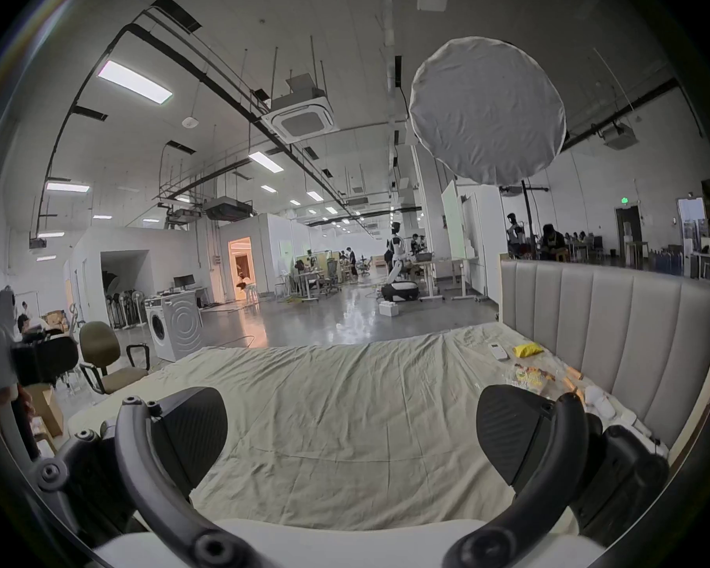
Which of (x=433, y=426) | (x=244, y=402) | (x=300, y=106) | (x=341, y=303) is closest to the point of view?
(x=433, y=426)

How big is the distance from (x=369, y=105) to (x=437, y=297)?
17.439 feet

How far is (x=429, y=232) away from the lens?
5719mm

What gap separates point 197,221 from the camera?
6.658 m

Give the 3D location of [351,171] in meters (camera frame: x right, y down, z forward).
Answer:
(-0.136, -4.472, 8.113)

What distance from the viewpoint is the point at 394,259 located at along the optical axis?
13.911ft

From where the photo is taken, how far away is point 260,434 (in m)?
0.513

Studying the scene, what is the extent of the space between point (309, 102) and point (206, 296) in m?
7.032

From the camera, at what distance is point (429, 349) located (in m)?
0.965

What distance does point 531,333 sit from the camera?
76.6 centimetres

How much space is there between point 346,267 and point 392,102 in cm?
521.0

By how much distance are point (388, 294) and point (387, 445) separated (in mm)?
3789

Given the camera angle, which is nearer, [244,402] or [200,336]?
[244,402]

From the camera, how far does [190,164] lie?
5.525m

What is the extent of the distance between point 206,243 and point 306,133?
579.1cm

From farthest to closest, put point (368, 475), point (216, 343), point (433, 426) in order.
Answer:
point (216, 343)
point (433, 426)
point (368, 475)

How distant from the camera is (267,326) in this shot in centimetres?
375.4

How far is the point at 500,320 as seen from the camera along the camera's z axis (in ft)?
3.561

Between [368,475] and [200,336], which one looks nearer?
[368,475]

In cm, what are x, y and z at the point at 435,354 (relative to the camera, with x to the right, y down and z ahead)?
(35.1, 30.8, 89.8)

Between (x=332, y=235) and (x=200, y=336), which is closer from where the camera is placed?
(x=200, y=336)

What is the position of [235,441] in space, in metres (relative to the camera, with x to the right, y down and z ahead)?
(-0.337, 0.452, 0.471)

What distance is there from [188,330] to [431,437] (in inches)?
119.65
